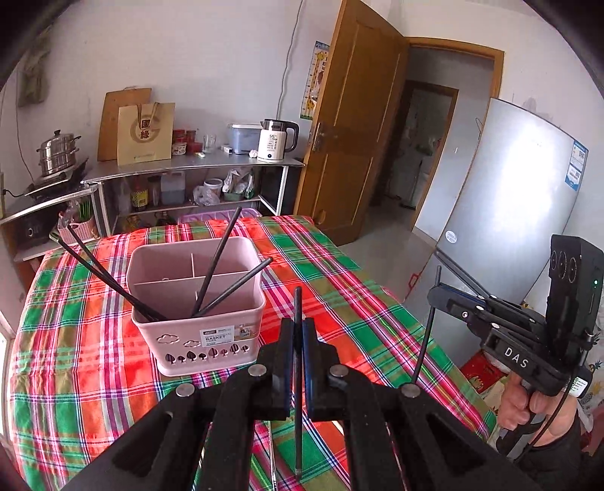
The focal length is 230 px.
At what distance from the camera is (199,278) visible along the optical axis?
23.9 cm

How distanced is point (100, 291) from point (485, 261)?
47.67 inches

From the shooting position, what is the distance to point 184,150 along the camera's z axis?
3.657 ft

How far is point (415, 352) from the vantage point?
350 mm

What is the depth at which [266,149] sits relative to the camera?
1122 mm

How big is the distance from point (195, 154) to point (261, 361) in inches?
54.96

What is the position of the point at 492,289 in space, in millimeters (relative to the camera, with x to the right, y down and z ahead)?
(805, 104, 712)

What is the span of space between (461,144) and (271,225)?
2628 millimetres

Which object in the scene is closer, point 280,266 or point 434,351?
point 434,351

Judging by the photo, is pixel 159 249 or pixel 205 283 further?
pixel 159 249

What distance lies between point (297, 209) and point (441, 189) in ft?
6.444

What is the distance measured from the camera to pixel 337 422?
24.1cm

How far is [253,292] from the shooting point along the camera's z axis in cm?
28.0

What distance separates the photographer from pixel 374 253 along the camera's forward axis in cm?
211.0

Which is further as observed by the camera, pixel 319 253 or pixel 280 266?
pixel 319 253

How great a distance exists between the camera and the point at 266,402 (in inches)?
2.56

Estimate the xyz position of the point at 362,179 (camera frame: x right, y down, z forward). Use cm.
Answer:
(50.5, -67.3, 170.7)

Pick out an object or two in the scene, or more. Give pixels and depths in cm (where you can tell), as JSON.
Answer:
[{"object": "fridge", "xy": [510, 196]}, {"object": "kettle", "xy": [274, 142], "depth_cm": 109.6}, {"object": "black chopstick", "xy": [297, 378]}, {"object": "metal shelf", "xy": [196, 166], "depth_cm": 96.0}, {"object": "pink chopstick basket", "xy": [196, 302]}, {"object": "wooden door", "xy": [351, 151], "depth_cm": 144.0}]
